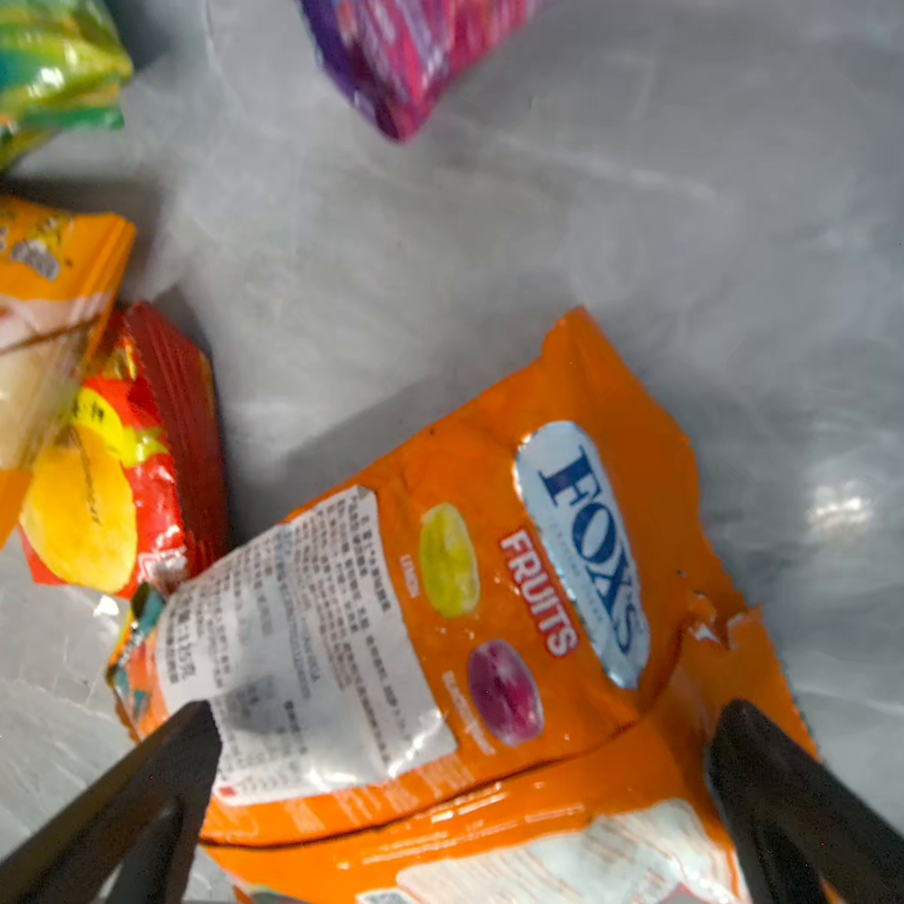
Euclidean distance to the large orange packet near (502, 586) from fingertips	31 millimeters
